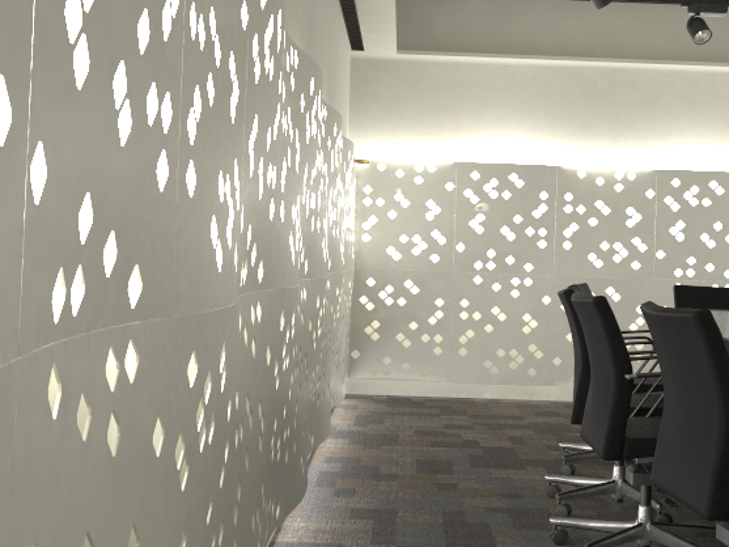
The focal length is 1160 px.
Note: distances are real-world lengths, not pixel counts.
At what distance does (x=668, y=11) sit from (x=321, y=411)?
12.4 feet

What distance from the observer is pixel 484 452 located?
508 centimetres

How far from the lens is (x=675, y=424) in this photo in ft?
8.73

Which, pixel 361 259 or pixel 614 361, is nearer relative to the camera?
pixel 614 361

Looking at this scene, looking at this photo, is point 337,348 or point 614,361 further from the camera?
point 337,348

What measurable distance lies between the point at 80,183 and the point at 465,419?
5107 mm

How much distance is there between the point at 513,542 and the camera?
11.5 ft

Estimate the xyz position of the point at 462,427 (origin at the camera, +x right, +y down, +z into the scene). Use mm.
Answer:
(490, 763, 5792)

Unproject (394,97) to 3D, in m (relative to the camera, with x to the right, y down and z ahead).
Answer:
(0.18, -1.07, 6.98)

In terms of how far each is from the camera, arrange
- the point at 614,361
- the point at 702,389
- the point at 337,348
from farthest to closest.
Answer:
the point at 337,348 > the point at 614,361 > the point at 702,389

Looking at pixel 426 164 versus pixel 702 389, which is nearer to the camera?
pixel 702 389

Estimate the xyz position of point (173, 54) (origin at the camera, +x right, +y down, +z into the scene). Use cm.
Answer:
(-24, -27, 144)

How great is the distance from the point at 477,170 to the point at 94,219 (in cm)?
575

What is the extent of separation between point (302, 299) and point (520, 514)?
40.4 inches

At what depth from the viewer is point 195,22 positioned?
1.60m

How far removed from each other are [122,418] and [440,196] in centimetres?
560

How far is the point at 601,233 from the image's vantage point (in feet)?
22.3

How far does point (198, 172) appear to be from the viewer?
162cm

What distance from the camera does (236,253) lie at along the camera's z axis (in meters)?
2.01

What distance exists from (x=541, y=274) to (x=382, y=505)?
3152mm

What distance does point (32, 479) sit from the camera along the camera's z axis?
982 millimetres

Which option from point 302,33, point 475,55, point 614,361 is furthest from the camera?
point 475,55

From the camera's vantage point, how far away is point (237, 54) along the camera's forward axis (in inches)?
78.7
